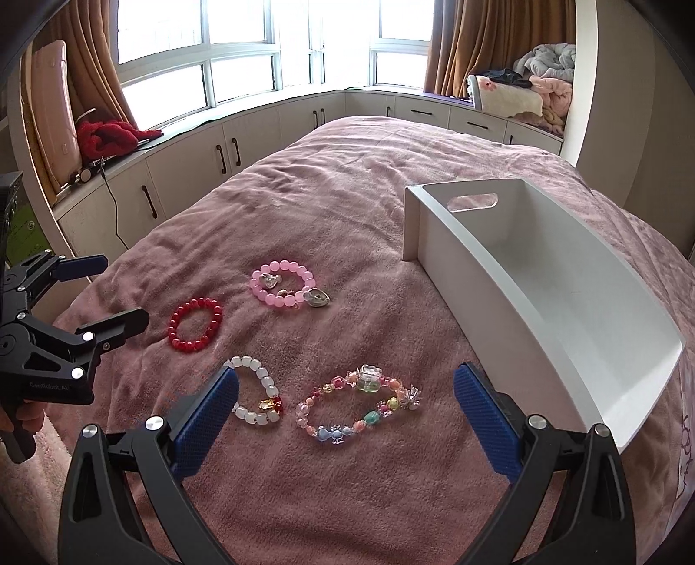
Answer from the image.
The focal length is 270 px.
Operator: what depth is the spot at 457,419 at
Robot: Roughly 18.6 centimetres from the viewpoint.
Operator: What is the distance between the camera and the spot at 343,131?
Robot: Looks like 64.0 centimetres.
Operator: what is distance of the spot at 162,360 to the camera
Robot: Estimated at 22.3 centimetres.
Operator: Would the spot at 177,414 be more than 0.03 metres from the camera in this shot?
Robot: yes
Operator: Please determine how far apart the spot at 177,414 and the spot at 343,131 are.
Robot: I'd say 74.0 centimetres.
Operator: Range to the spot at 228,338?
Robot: I'd say 24.3 centimetres.
